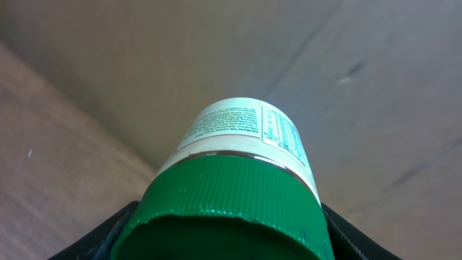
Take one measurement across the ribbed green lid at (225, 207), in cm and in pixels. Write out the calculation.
Actual size ≈ 5.5 cm
Edges: (138, 207), (320, 207)
Apparent size = 320 - 138 = 182 px
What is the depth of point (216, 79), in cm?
23.6
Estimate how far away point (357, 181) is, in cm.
21.9
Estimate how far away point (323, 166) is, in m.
0.226
